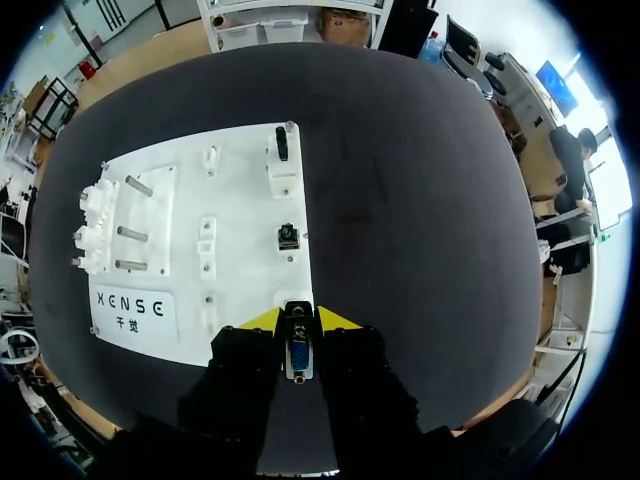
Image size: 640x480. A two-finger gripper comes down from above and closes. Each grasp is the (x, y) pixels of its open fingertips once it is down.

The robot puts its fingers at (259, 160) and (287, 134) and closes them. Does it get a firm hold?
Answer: Yes

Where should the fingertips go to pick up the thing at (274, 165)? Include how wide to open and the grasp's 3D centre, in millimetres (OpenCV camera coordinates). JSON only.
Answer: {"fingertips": [[255, 156], [309, 151]], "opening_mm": 49, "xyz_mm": [-23, -72, 179]}

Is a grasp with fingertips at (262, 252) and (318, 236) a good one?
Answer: Yes

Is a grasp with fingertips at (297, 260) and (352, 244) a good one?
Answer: No

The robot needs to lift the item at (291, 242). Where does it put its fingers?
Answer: [[267, 241], [311, 241]]

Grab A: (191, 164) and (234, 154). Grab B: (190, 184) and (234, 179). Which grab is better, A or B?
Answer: A

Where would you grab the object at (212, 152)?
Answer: [[197, 165], [227, 157]]

